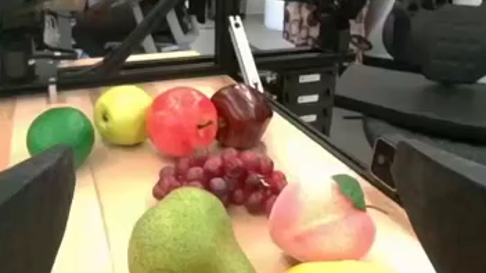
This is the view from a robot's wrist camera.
### From the wrist camera's view, which side of the dark red apple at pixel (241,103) faces toward the gripper: left or right?
Left

### In a frame centered on the lime with image x pointing right, is the x coordinate of the dark red apple positive or negative?
Positive

### If a reach ended at the lime instead of the red fruit at pixel (180,121), which way must the arm go to fix it, right or left?
Right

